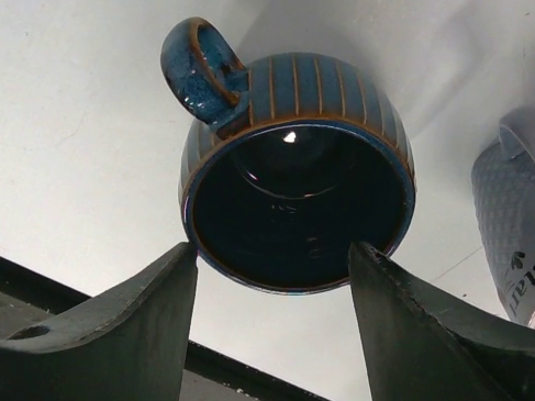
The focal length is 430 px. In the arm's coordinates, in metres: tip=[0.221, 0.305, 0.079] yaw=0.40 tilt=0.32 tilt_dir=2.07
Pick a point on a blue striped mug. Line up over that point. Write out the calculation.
Blue striped mug: at (298, 170)
Going straight down, the gripper lands at: (276, 178)
Gap right in the image ~ 0.010 m
Gap up in the image ~ 0.002 m
Image right, in the arm's axes = (cos(yaw), sin(yaw)) = (cos(0.40), sin(0.40)) = (0.921, 0.389)
Image up, in the arm's axes = (-sin(yaw), cos(yaw)) = (-0.389, 0.921)
Move = gap right * image right + gap up * image up = 0.010 * (0.921, 0.389) + 0.002 * (-0.389, 0.921) = (0.008, 0.006) m
Target = tip + move = (0.221, 0.305) + (0.008, 0.006) = (0.229, 0.311) m
Distance to move = sqrt(0.008**2 + 0.006**2) = 0.010 m
Lined up before the move (within 0.02 m)? 0.010 < 0.02, so yes
